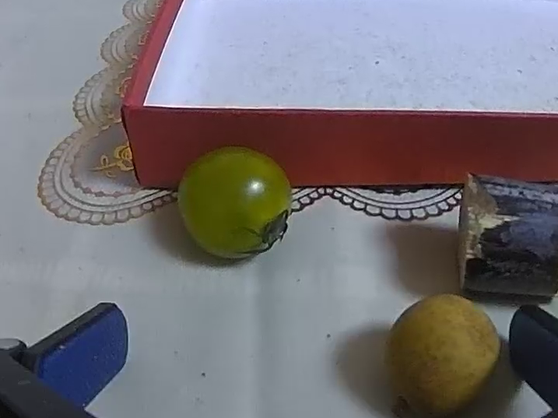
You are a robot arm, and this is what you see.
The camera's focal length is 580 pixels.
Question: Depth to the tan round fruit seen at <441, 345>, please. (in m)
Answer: 0.124 m.

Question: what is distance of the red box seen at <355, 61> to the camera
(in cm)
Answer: It's about 27.1 cm away.

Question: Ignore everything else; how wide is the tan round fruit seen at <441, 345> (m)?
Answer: 0.028 m or so.

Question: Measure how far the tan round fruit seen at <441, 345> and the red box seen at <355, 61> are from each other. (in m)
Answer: Just about 0.173 m.

